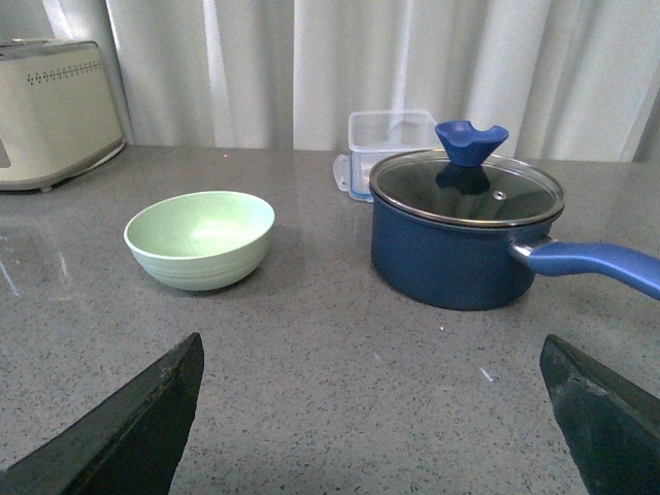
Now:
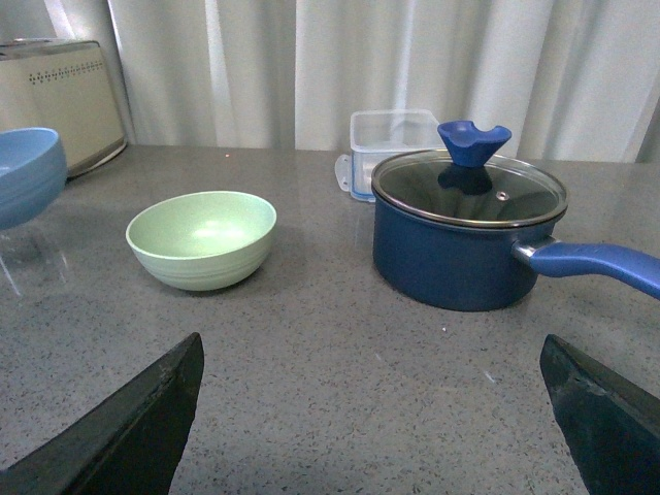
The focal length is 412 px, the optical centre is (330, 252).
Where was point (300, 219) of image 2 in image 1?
[298, 219]
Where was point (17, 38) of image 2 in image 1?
[15, 38]
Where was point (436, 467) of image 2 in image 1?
[434, 465]
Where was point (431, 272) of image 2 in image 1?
[429, 272]
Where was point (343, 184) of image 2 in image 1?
[342, 183]
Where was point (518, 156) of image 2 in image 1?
[516, 155]
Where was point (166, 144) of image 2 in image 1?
[164, 145]
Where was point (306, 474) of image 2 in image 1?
[304, 473]
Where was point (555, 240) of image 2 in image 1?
[552, 240]
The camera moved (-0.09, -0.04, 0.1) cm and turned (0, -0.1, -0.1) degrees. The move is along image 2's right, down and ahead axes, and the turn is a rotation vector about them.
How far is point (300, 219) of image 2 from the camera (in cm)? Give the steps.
Match in image 1: (298, 219)
Lens distortion: small
Corrected for the turn = (298, 219) rotated by (0, 0.1, 0.1) degrees = (299, 219)
Shift in x = 299 - 300 = -1 px, too small to triangulate
Depth ≈ 50.6 cm
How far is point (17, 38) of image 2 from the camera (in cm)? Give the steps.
Match in image 1: (15, 38)
Lens distortion: small
Corrected for the turn = (15, 38) rotated by (0, 0.1, 0.1) degrees = (17, 38)
Shift in x = 17 - 17 = 0 px, too small to triangulate
Depth ≈ 69.5 cm
